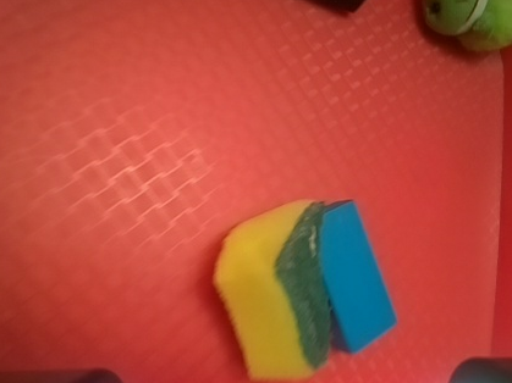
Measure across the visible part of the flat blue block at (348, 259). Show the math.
Physical size ≈ 6.2 cm
Opposite edges: (333, 206), (372, 342)
Size in pixels = √((372 − 333)² + (342 − 206)²) = 141 px
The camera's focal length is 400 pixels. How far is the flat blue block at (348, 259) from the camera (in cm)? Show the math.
Depth = focal length × physical size / size in pixels = 400 × 6.2 / 141 = 17.6 cm
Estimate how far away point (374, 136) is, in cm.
20.0
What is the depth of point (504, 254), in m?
0.237
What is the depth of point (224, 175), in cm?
16.5
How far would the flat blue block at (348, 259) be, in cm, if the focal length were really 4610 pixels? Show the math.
Depth = focal length × physical size / size in pixels = 4610 × 6.2 / 141 = 202.7 cm
